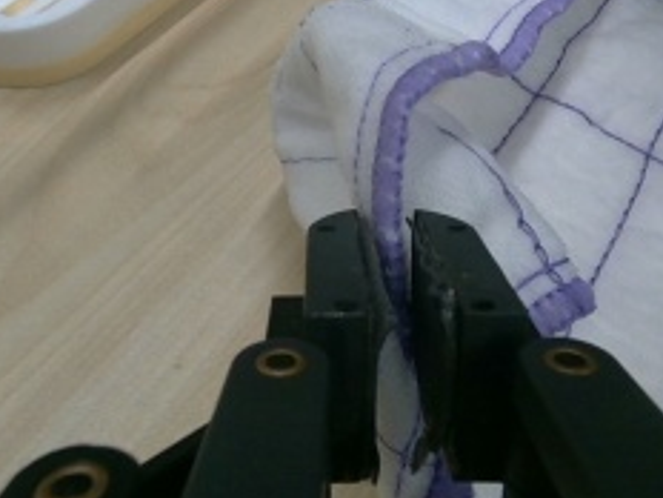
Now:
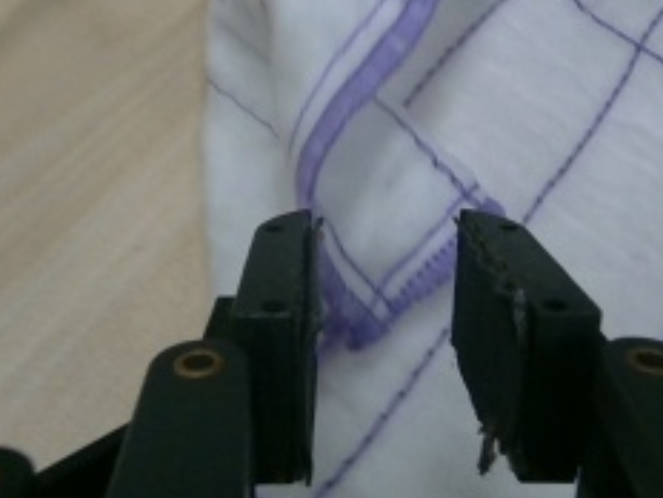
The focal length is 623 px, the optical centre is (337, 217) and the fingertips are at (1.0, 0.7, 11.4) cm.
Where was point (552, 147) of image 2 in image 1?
[581, 258]
